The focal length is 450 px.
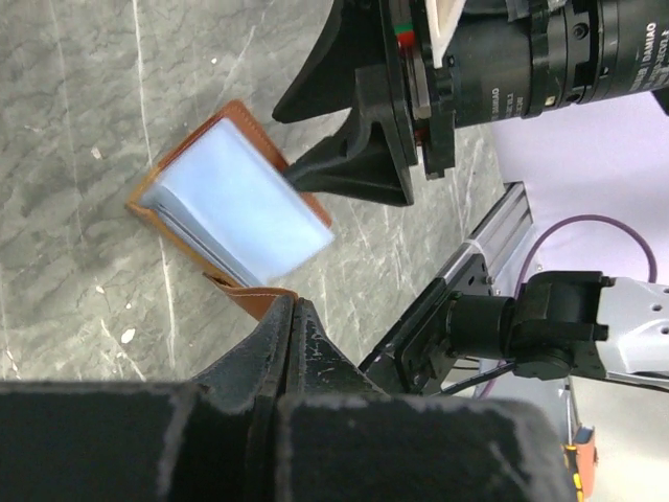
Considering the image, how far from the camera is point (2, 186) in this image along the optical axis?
0.19 m

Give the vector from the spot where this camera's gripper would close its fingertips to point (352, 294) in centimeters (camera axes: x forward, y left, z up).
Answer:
(22.1, -2.7, -1.7)

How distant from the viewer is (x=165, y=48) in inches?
9.93

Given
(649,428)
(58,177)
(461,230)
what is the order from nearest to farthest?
(58,177) < (461,230) < (649,428)

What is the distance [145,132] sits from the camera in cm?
24.2

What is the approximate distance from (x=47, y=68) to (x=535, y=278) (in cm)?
39.3

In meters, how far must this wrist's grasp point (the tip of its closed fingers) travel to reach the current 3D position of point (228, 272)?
0.12

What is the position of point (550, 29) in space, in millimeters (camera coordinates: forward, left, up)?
(179, -84, 86)

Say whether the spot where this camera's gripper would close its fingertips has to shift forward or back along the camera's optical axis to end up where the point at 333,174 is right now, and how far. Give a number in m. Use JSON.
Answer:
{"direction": "forward", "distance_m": 0.095}

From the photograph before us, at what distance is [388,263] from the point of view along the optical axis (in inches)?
16.10

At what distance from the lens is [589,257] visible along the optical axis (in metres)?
0.66

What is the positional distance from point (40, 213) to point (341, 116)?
0.23m

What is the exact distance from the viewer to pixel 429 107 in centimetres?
17.2

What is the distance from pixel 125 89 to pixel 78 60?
25mm

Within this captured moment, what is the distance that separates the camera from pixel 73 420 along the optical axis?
0.03 metres

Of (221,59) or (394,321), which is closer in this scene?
(221,59)

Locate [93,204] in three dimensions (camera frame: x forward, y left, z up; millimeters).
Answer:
(220, 121, 23)

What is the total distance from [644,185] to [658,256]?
10.2 centimetres

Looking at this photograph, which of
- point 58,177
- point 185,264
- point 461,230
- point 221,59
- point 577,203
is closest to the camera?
point 58,177

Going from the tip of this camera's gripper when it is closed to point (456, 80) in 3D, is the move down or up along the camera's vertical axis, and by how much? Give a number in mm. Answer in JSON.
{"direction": "up", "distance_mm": 90}

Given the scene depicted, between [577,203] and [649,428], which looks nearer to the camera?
[577,203]

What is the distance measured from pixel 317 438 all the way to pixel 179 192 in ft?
0.72

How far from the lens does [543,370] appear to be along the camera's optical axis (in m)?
0.39

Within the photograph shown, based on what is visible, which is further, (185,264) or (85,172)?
(185,264)

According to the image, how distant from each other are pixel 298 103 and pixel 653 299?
11.78 inches

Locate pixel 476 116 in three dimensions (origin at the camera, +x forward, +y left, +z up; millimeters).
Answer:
(203, -63, 60)

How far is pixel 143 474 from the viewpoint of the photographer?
3.0 cm
